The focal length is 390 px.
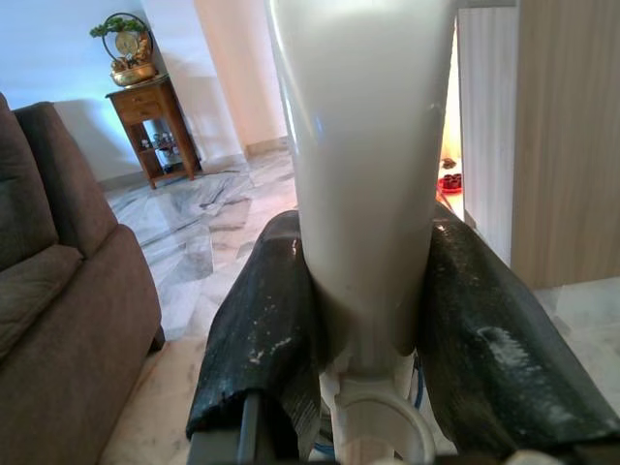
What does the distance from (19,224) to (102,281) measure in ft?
0.726

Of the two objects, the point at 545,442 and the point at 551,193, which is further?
the point at 551,193

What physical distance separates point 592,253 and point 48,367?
1405 mm

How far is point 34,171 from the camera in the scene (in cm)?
90.6

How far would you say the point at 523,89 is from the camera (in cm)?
90.3

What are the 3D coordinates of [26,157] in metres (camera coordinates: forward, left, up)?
(0.897, 0.649, 0.160)

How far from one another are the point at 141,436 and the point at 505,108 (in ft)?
4.264

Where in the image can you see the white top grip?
(362, 144)

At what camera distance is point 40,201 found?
911mm

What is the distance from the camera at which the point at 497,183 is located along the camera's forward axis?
117.0 centimetres

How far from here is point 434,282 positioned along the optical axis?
6.5 centimetres

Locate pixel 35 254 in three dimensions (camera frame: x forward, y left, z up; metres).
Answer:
(0.896, 0.629, -0.062)

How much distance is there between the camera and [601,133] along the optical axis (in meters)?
0.929

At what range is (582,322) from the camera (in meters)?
1.051

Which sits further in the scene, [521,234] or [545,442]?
[521,234]

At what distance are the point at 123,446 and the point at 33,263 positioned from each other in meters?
0.535

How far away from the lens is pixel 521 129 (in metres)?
0.946
